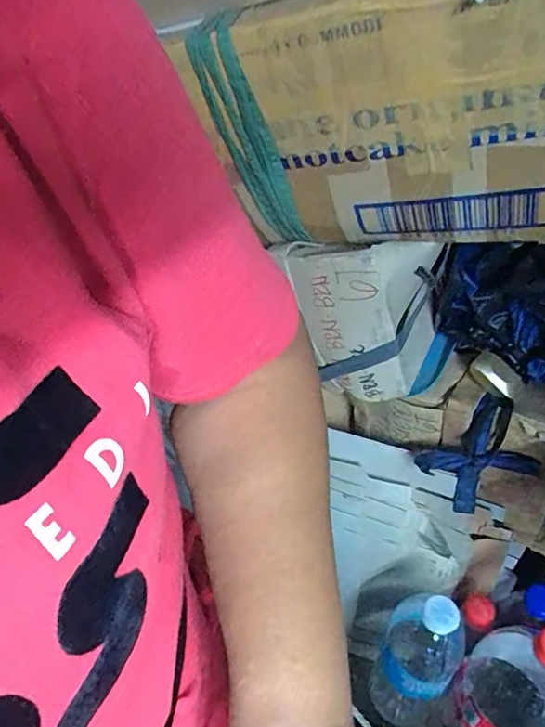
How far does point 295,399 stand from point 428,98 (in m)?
0.229

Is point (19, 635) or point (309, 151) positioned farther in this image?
point (309, 151)

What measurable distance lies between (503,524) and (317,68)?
47.2 cm

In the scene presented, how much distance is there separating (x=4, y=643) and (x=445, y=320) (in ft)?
1.693

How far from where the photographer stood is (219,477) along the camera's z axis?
25.6 centimetres

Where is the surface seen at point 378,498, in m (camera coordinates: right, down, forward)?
(0.115, 0.147, 0.558)

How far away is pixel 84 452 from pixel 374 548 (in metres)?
0.495

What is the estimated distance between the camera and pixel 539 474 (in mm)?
479

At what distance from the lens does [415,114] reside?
36.3 centimetres

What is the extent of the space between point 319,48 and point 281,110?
0.055 m

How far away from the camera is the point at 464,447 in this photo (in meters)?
0.516

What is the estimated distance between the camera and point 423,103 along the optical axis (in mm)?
353

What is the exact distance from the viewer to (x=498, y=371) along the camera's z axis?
19.48 inches

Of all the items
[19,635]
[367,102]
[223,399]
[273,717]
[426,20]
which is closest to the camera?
[19,635]

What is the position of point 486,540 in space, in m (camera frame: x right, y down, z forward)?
(0.230, 0.190, 0.547)

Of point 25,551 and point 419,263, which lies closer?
point 25,551

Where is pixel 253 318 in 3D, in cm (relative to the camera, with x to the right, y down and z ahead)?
(-0.9, -2.2, 25.4)

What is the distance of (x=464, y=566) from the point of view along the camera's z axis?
560mm

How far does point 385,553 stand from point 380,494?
0.239ft

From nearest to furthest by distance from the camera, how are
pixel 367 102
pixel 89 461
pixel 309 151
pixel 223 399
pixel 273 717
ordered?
pixel 89 461 < pixel 273 717 < pixel 223 399 < pixel 367 102 < pixel 309 151

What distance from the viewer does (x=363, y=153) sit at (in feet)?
1.309

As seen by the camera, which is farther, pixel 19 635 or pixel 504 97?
pixel 504 97

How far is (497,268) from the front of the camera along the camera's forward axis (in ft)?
1.577
